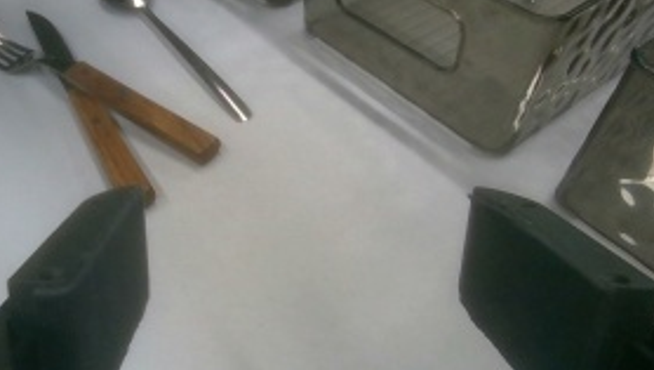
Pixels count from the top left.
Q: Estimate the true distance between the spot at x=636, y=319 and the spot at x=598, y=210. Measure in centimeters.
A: 16.8 cm
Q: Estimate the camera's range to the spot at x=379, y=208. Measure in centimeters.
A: 23.8 cm
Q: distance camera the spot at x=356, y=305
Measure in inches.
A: 8.1 in
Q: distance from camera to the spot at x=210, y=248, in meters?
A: 0.218 m
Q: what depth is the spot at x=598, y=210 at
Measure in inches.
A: 8.9 in
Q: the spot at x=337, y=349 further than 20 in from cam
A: no
